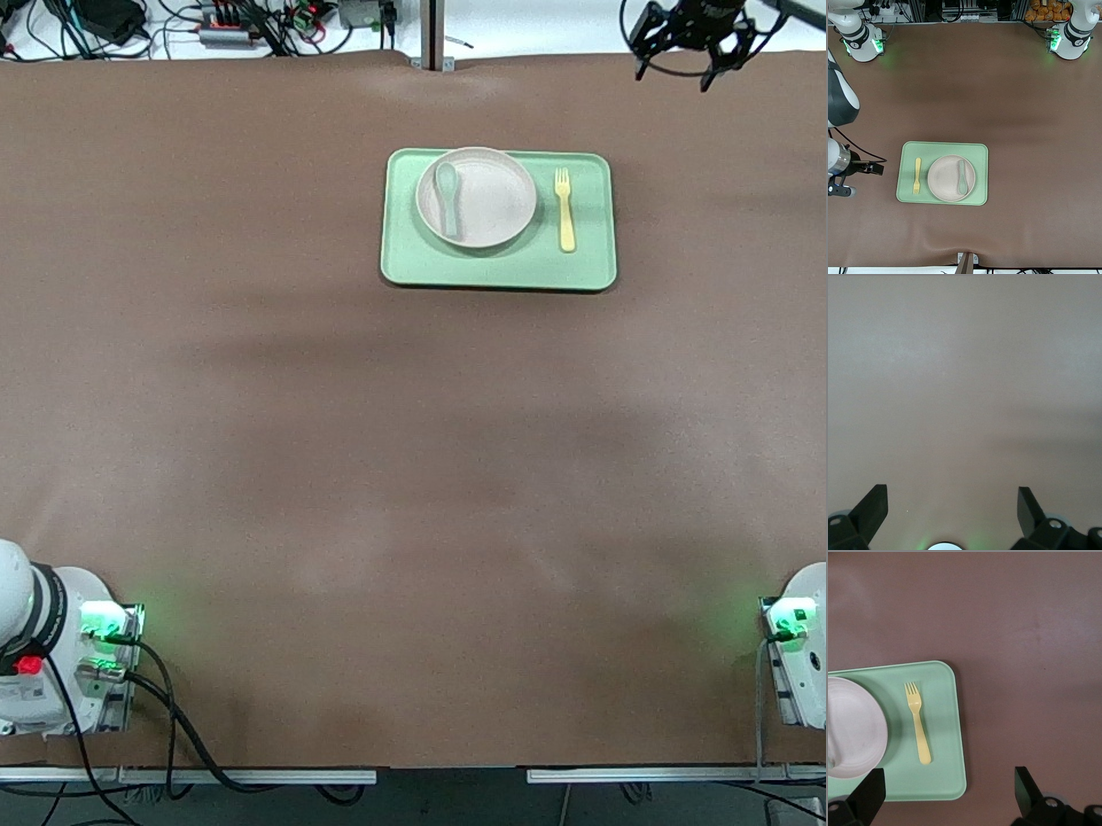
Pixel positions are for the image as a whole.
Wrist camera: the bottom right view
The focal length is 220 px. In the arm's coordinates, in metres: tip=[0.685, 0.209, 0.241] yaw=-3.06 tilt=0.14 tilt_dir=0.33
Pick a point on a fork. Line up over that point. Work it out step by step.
Fork: at (918, 723)
Where the gripper would land: (974, 703)
Error right in the image ≈ -0.103 m
Error up in the image ≈ -0.037 m
Image right, in the arm's axes = (cos(yaw), sin(yaw)) = (cos(-3.06), sin(-3.06)) = (-0.997, -0.082)
Image up, in the arm's axes = (-sin(yaw), cos(yaw)) = (0.082, -0.997)
Move = error right · image right + error up · image up = -0.103 · (-0.997, -0.082) + (-0.037) · (0.082, -0.997) = (0.100, 0.045) m
New position = tip + move = (0.685, 0.209) + (0.100, 0.045) = (0.785, 0.254) m
Length of the move = √(0.100² + 0.045²) = 0.110 m
Lined up before moving (within 0.02 m)? 0.110 ≥ 0.02, so no
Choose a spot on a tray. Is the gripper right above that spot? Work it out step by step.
Tray: at (946, 723)
Where the gripper would land: (974, 703)
Error right in the image ≈ -0.052 m
Error up in the image ≈ -0.037 m
Image right, in the arm's axes = (cos(yaw), sin(yaw)) = (cos(-3.06), sin(-3.06)) = (-0.997, -0.082)
Image up, in the arm's axes = (-sin(yaw), cos(yaw)) = (0.082, -0.997)
Move = error right · image right + error up · image up = -0.052 · (-0.997, -0.082) + (-0.037) · (0.082, -0.997) = (0.049, 0.041) m
New position = tip + move = (0.685, 0.209) + (0.049, 0.041) = (0.734, 0.250) m
Length of the move = √(0.049² + 0.041²) = 0.064 m
Lined up (within 0.02 m)? 0.064 ≥ 0.02, so no
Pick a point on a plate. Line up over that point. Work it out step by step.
Plate: at (855, 723)
Where the gripper would land: (974, 703)
Error right in the image ≈ -0.231 m
Error up in the image ≈ -0.040 m
Image right, in the arm's axes = (cos(yaw), sin(yaw)) = (cos(-3.06), sin(-3.06)) = (-0.997, -0.082)
Image up, in the arm's axes = (-sin(yaw), cos(yaw)) = (0.082, -0.997)
Move = error right · image right + error up · image up = -0.231 · (-0.997, -0.082) + (-0.040) · (0.082, -0.997) = (0.227, 0.059) m
New position = tip + move = (0.685, 0.209) + (0.227, 0.059) = (0.912, 0.268) m
Length of the move = √(0.227² + 0.059²) = 0.235 m
Lined up before moving (within 0.02 m)? 0.235 ≥ 0.02, so no
